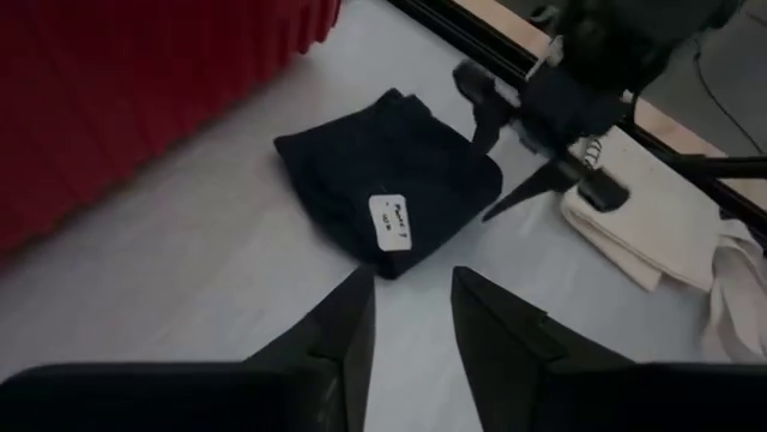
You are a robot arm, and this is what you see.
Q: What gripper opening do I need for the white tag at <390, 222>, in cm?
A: 3.3cm.
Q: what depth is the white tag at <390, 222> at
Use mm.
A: 356mm.
